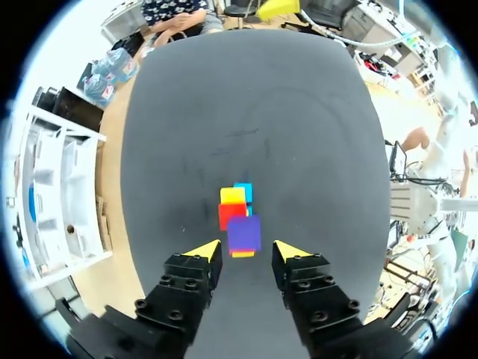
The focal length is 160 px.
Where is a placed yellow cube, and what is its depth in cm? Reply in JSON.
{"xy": [231, 194], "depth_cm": 20.2}
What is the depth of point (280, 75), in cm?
30.2
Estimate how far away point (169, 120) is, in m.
0.296
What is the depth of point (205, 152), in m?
0.293
